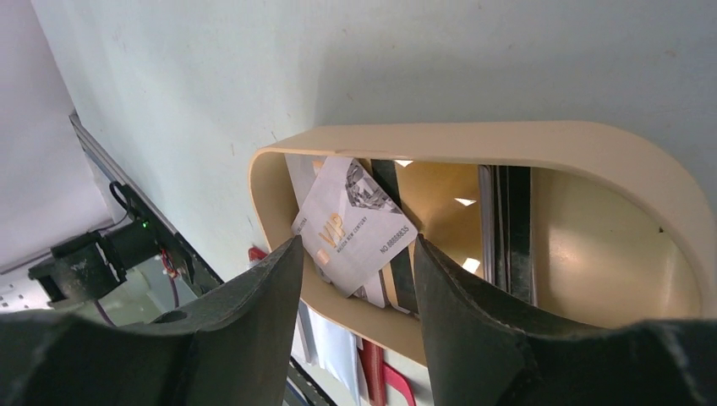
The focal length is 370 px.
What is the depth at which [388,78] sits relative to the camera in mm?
160

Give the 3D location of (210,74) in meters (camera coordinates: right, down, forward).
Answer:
(-0.110, -0.093, 0.263)

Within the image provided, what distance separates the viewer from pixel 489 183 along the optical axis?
0.12m

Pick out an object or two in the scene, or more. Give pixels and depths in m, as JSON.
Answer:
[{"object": "card", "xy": [355, 222], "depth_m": 0.176}]

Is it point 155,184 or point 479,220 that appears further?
point 155,184

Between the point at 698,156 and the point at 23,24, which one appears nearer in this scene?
the point at 698,156

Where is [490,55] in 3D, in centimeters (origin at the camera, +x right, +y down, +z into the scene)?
(4.5, -5.2, 12.7)

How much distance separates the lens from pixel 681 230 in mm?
76

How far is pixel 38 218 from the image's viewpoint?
0.73 m

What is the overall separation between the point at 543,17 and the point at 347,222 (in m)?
0.12

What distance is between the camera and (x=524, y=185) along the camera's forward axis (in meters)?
0.12

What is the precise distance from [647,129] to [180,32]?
288mm

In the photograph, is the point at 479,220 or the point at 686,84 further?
the point at 479,220

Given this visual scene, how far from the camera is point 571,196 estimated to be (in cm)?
12.1

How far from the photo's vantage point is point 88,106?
0.55m

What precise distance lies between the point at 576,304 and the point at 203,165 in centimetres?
31.8

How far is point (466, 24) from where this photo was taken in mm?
128

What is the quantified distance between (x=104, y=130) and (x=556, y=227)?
2.069ft
